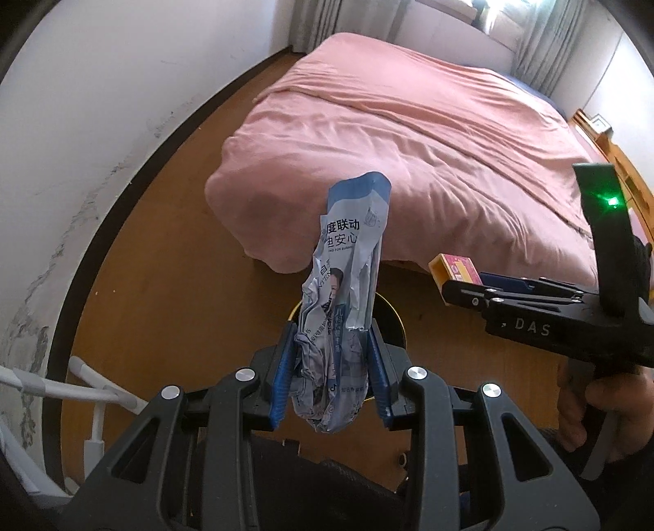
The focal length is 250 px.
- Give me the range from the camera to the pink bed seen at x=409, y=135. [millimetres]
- Approximately 565 millimetres
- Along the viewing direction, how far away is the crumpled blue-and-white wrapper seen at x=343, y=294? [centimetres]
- Approximately 11.3 centimetres
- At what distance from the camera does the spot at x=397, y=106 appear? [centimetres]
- Approximately 62.9 centimetres
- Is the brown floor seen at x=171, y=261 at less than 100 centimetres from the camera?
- Yes
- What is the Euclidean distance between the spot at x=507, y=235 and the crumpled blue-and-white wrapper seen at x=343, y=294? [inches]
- Approximately 20.4 inches
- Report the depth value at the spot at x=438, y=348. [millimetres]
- Approximately 753 millimetres
